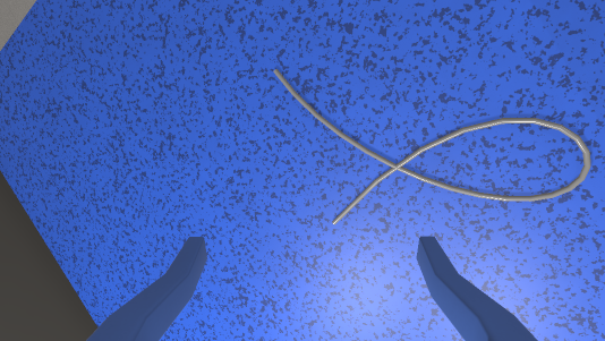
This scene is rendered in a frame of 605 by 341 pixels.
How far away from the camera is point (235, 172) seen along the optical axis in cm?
50.1

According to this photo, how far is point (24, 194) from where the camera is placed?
2.265 ft

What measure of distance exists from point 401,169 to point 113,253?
495 mm

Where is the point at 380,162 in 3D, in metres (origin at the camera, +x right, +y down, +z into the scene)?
(0.087, -0.009, 0.421)

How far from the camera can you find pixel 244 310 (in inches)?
21.92

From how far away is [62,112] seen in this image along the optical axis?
598 millimetres

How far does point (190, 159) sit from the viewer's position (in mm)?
524

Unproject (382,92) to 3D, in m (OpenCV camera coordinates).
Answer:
(0.085, -0.083, 0.401)

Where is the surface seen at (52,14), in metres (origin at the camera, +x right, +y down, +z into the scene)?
(-0.358, -0.225, 0.554)

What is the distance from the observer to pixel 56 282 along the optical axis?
68.7cm

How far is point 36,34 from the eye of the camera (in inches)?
22.72

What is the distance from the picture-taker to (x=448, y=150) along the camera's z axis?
0.389m

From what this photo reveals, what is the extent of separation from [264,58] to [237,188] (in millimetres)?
172

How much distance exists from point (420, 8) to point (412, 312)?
0.338 meters

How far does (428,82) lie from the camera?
38.0cm
